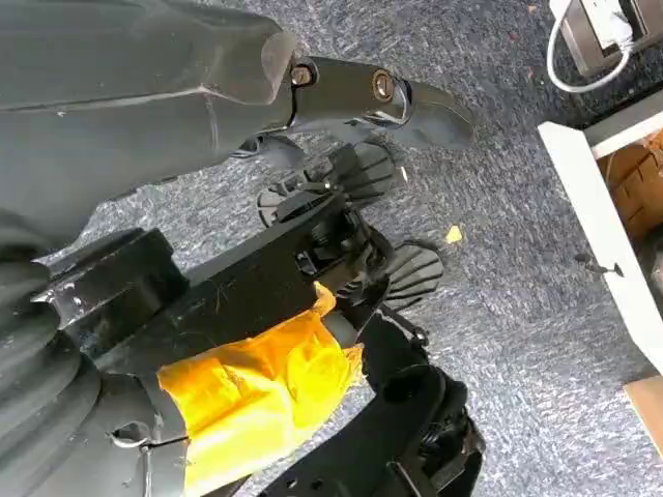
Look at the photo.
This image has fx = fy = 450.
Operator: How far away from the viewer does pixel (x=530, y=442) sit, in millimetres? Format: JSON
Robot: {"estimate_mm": 874}
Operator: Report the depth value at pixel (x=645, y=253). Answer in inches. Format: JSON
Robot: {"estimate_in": 25.2}
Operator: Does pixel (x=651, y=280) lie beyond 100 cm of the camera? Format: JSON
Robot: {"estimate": false}
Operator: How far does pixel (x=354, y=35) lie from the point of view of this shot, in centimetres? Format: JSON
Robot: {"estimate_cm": 66.2}
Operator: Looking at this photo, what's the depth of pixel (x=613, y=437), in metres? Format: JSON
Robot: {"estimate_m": 0.837}
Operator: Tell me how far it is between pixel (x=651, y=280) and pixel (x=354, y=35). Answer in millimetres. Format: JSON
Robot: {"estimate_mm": 572}
